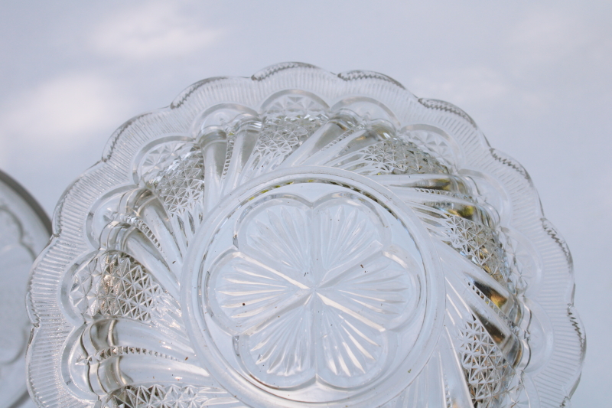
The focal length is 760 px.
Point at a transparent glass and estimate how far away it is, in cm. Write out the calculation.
Location: (304, 258)
Edge pixels: (40, 258), (568, 262)
Size in the image = √((568 − 40)² + (262 − 258)²) = 528 px
Physical size ≈ 18.8 cm
Depth = focal length × physical size ÷ size in the image = 760 × 18.8 ÷ 528 = 27.1 cm
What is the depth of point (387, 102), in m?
0.280
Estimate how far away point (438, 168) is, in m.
0.281
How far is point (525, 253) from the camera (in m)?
0.274
